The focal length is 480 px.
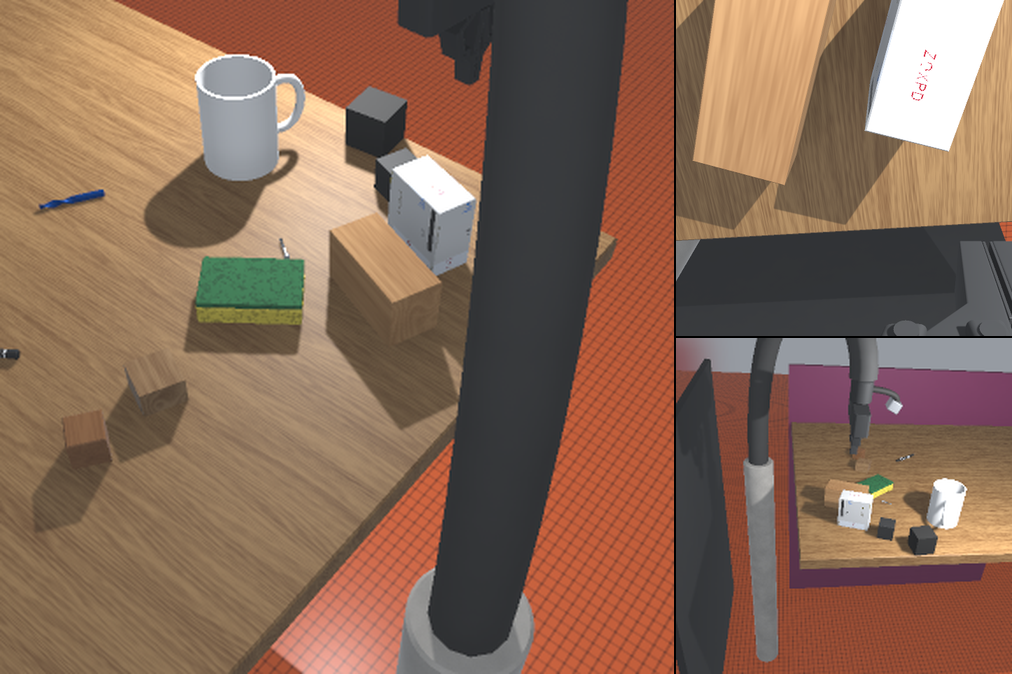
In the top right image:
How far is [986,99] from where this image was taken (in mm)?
300

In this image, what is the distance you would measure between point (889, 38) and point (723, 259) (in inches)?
27.19

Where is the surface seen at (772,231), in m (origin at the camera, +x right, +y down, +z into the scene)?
(-0.052, 0.047, 0.360)

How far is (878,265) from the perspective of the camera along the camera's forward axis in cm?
76.5

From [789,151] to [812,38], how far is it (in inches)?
2.45

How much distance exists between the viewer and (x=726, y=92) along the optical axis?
25.1cm

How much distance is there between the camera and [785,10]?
0.754ft

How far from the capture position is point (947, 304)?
66.9 cm

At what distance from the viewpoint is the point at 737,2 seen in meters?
0.230

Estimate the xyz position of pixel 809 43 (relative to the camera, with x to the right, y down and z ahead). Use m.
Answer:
(-0.017, -0.060, 0.236)

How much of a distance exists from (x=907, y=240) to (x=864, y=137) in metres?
0.523

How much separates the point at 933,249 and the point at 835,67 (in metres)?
0.543

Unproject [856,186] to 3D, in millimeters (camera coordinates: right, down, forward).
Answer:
(9, 13, 336)

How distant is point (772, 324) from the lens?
67.8cm

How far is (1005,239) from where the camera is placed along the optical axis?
55.01 inches

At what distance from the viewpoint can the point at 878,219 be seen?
0.348 m
